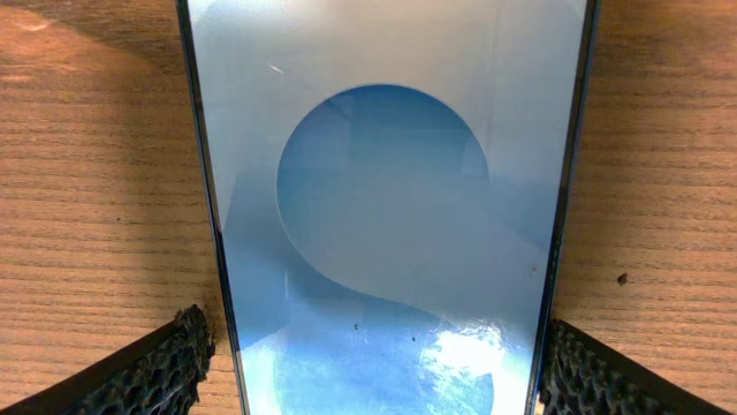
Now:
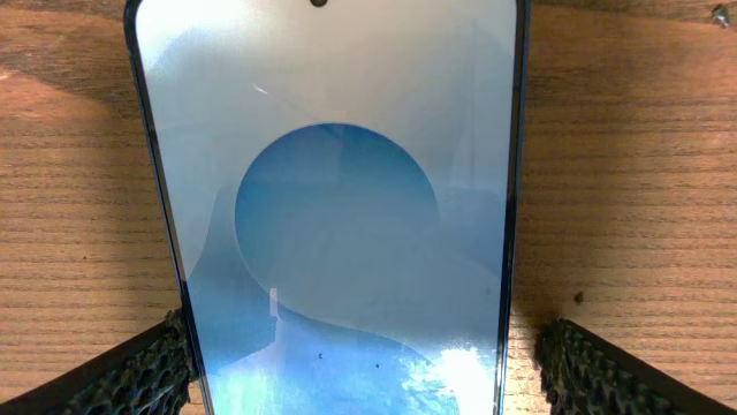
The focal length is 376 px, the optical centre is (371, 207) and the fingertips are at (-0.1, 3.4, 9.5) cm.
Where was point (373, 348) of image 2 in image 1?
[411, 321]
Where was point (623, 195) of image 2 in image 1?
[678, 174]
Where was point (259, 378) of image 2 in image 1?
[292, 347]
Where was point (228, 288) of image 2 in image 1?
[266, 253]
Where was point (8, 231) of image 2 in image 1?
[42, 188]
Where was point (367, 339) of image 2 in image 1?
[405, 311]
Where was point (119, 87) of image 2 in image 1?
[160, 40]
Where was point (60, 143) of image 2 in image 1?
[98, 99]
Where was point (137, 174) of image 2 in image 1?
[175, 134]
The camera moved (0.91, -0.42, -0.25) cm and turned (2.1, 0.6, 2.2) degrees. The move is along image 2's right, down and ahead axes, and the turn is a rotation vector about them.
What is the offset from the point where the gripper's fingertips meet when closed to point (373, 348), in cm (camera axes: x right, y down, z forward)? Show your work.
Same point in image 1: (411, 321)
Lens distortion: small
Without the rotation = (411, 321) rotated by (-2.1, -0.6, -2.2) degrees = (412, 335)
Disparity in x = 412 - 373 = 39 px
Pixels from centre = 412 - 371 = 41 px
Depth = (focal length * move right - pixels from centre * move ahead) / disparity = (376 * 0.91 - 41 * (-0.25)) / 39 = (342.16 - (-10.25)) / 39 = 352.41 / 39 = 9.0 cm
Right of the camera = (x - centre x) * depth / focal length = (373 - 371) * 9.0 / 376 = 0.0 cm
Down from the camera = (y - centre y) * depth / focal length = (348 - 207) * 9.0 / 376 = 3.4 cm
From the fingertips = (right, down, depth) - fingertips = (0.0, 3.4, 9.0) - (-0.1, 3.4, 9.5) = (0.1, 0.0, -0.5) cm
Between the fingers? yes
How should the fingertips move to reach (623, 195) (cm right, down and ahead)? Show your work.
Same point in image 1: (678, 174)
Lens distortion: small
Without the rotation = (678, 174) rotated by (-2.1, -0.6, -2.2) degrees = (669, 177)
Disparity in x = 669 - 623 = 46 px
Pixels from centre = 669 - 371 = 298 px
Depth = (focal length * move right - pixels from centre * move ahead) / disparity = (376 * 0.91 - 298 * (-0.25)) / 46 = (342.16 - (-74.5)) / 46 = 416.66 / 46 = 9.1 cm
Right of the camera = (x - centre x) * depth / focal length = (623 - 371) * 9.1 / 376 = 6.1 cm
Down from the camera = (y - centre y) * depth / focal length = (195 - 207) * 9.1 / 376 = -0.3 cm
From the fingertips = (right, down, depth) - fingertips = (6.1, -0.3, 9.1) - (-0.1, 3.4, 9.5) = (6.2, -3.7, -0.4) cm
Between the fingers? no
